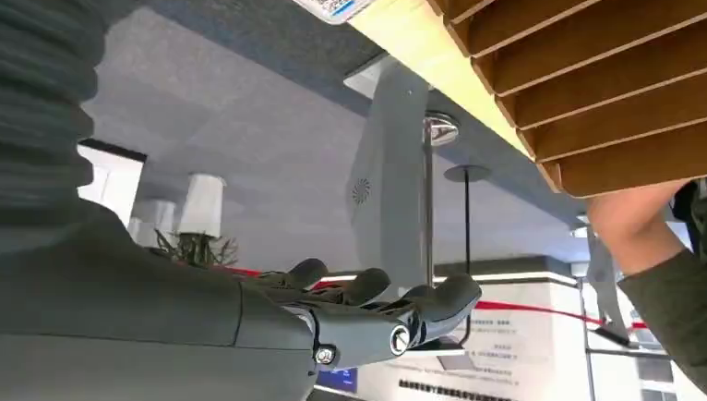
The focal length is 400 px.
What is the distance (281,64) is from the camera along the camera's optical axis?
159.4 centimetres

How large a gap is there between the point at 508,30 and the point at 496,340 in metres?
5.689

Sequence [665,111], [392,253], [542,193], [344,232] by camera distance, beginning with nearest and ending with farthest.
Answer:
[665,111] < [392,253] < [542,193] < [344,232]

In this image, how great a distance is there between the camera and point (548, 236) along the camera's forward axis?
13.472 feet

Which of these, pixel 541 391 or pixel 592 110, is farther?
pixel 541 391

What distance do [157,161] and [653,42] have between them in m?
2.901

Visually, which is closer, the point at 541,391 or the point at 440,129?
the point at 440,129

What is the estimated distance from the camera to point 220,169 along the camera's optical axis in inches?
109.06

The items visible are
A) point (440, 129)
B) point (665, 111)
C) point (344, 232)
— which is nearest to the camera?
point (665, 111)

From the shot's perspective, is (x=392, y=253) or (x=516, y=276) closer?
(x=392, y=253)

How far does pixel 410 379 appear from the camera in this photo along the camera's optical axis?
601.2 centimetres

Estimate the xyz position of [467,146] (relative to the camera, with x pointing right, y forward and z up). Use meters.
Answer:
(0.635, 2.206, 0.301)

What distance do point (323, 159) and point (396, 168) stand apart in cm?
114.6

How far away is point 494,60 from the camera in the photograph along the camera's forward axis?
0.716 feet

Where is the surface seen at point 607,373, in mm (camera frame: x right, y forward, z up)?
(3502, 5416, -2384)

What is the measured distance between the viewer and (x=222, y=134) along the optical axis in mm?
2239

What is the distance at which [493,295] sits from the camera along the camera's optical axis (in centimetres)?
541.1

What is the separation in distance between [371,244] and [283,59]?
0.810 meters

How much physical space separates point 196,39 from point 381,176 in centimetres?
86.7

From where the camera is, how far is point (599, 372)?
5.432 meters

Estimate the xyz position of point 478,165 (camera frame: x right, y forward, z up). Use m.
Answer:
(0.777, 2.462, 0.215)

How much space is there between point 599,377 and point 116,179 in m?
6.229

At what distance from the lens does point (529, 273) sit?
202.55 inches
